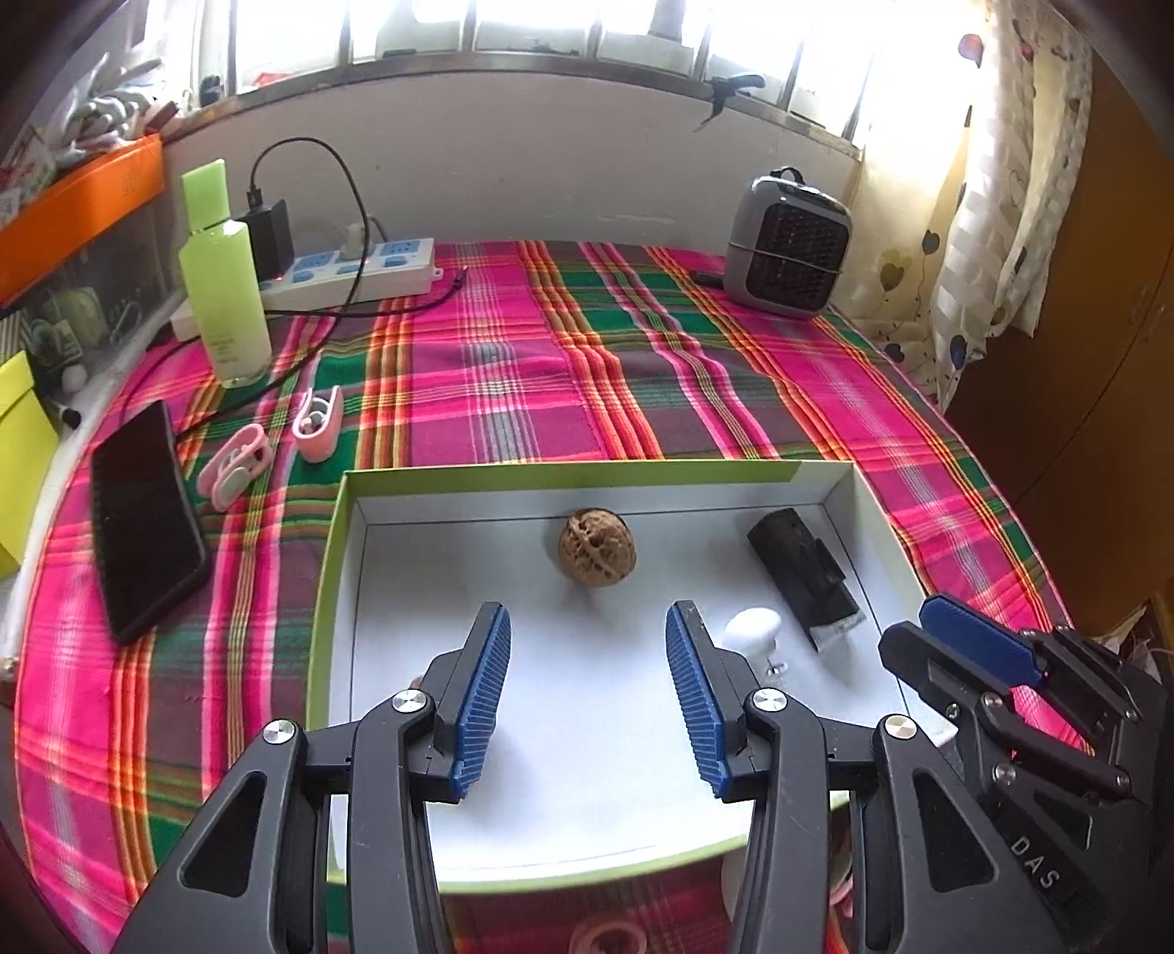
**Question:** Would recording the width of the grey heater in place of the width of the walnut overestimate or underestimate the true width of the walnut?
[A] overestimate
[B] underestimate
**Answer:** A

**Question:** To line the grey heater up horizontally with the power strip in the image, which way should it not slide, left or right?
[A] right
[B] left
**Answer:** A

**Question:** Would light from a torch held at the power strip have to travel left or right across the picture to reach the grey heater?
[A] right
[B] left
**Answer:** A

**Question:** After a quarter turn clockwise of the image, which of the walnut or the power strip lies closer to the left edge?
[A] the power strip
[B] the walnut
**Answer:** B

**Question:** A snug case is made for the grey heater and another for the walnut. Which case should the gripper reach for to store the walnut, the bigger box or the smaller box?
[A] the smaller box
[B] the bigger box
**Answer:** A

